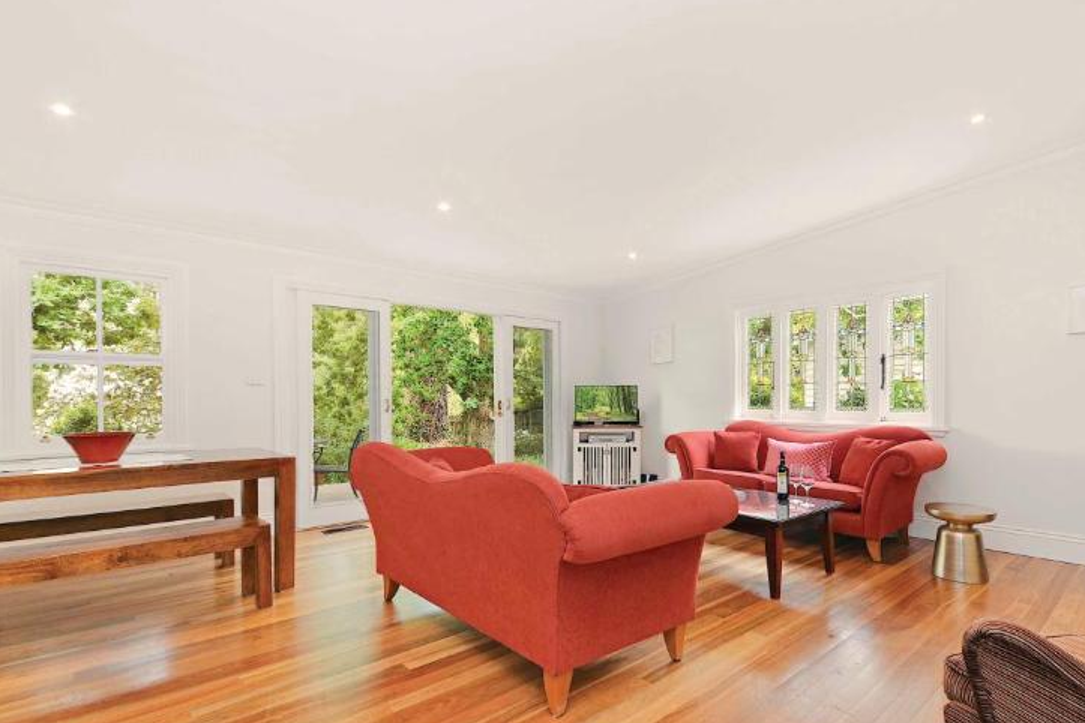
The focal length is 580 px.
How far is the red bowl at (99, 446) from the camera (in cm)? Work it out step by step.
Opposite edges: (63, 439), (134, 437)
True size ~ 31.8 cm
Size in the image = sqrt((134 - 63)**2 + (439 - 437)**2) = 71 px
Distance from the camera = focal length * true size / size in the image = 580 * 31.8 / 71 = 259.8 cm
